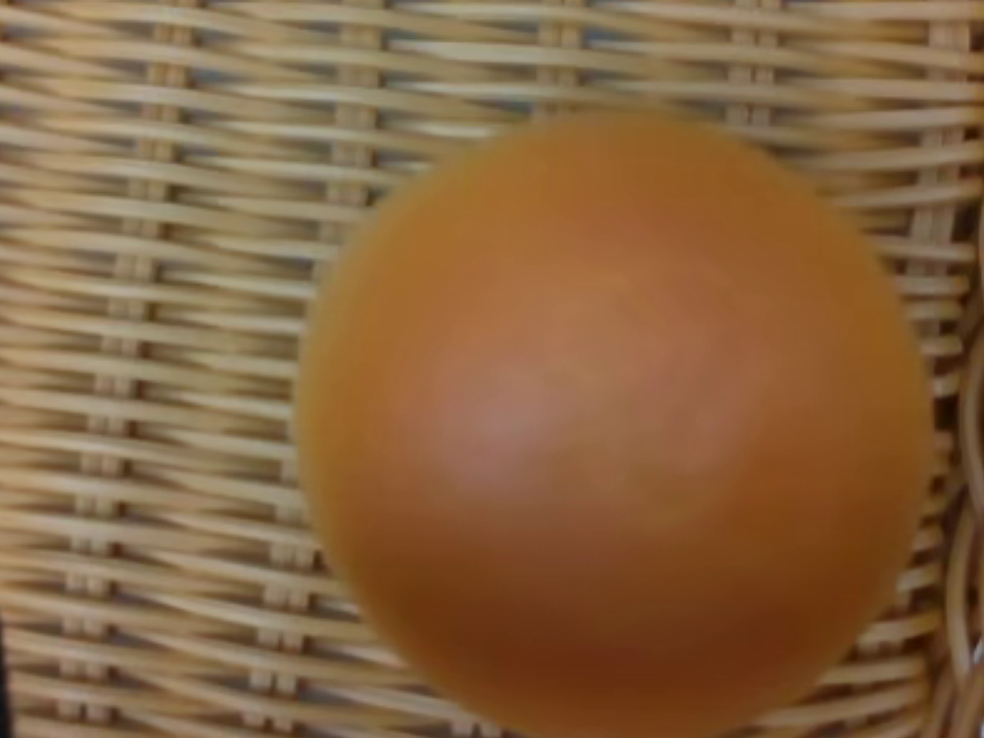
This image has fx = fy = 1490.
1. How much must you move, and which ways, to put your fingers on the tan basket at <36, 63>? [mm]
Left: 59 mm, up: 27 mm, forward: 94 mm.
